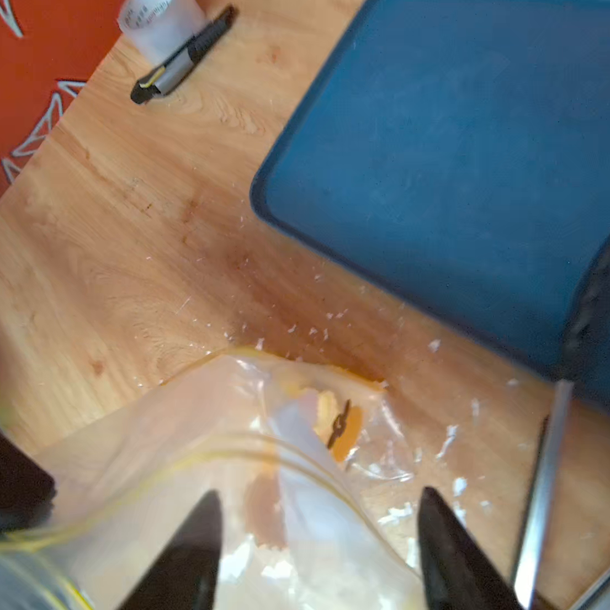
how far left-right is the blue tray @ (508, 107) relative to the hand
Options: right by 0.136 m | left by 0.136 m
right by 0.136 m
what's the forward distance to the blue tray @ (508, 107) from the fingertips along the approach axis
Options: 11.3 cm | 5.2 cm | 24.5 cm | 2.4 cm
24.5 cm
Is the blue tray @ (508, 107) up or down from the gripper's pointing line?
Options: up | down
up
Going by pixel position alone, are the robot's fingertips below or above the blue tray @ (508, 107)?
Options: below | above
below
